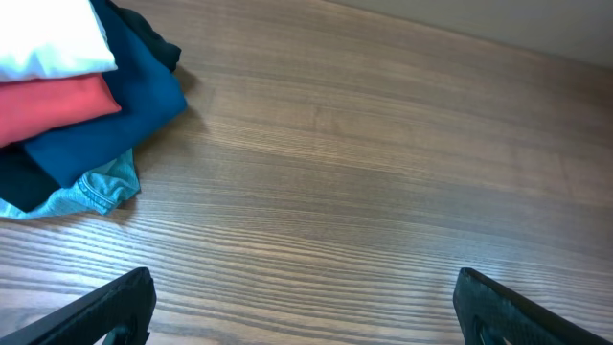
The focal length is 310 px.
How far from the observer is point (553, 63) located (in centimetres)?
70.9

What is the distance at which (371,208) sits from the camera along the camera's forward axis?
452 millimetres

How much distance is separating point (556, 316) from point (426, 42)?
68.1cm

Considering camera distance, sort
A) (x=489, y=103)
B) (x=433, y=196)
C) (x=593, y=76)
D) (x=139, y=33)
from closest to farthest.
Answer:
(x=139, y=33), (x=433, y=196), (x=489, y=103), (x=593, y=76)

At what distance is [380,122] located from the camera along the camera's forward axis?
0.526 metres

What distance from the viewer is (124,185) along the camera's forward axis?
0.369 metres

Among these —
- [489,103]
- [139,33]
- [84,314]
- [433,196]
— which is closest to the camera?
[84,314]

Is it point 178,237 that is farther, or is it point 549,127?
point 549,127

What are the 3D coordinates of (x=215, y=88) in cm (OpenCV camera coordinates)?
(-14.3, -13.3, 48.5)

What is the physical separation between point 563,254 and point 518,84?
35.5cm

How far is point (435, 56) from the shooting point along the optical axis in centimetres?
63.0

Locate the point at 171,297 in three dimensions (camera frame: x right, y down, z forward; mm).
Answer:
(-154, 141, 350)

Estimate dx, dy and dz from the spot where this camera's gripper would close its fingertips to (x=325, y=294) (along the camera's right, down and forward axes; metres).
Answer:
(0.023, 0.117, 0.292)

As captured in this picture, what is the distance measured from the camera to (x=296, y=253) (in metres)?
0.402

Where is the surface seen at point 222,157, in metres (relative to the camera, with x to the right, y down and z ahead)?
(-0.119, -0.022, 0.437)

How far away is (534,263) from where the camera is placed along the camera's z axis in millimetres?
471

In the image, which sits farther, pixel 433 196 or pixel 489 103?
pixel 489 103

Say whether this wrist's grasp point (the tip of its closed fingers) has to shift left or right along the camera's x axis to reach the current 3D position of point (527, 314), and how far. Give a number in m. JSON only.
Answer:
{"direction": "right", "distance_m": 0.048}

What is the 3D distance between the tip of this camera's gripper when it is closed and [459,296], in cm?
4.7

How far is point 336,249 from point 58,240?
1.081 ft

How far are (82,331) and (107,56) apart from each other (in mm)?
304

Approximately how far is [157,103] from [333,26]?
1.270ft

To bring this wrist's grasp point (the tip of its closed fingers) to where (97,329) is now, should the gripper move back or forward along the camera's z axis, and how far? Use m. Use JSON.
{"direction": "back", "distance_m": 0.025}

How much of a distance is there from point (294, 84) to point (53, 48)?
12.74 inches

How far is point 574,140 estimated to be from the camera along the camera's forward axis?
2.006 feet

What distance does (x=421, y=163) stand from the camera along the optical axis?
1.663 ft

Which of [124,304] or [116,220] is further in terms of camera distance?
[116,220]
